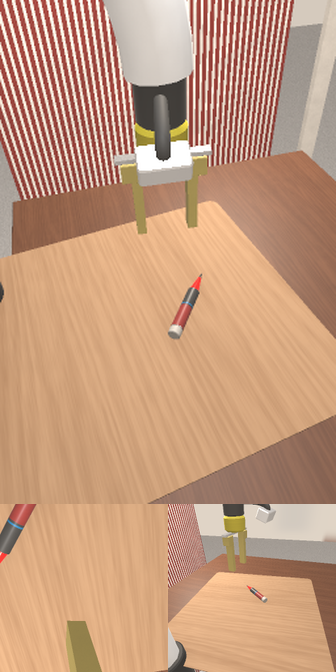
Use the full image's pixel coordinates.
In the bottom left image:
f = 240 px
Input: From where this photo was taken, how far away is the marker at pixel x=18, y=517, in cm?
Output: The depth is 21.9 cm.
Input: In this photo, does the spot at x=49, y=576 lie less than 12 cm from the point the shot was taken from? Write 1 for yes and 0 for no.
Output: 0
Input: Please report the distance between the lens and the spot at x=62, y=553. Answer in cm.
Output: About 25.8 cm from the camera.
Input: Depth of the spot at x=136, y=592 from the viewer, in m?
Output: Estimated at 0.290 m.
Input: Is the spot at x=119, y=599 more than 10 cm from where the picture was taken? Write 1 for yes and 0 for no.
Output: 1
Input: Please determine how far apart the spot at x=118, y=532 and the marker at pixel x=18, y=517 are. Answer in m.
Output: Looks like 0.103 m.
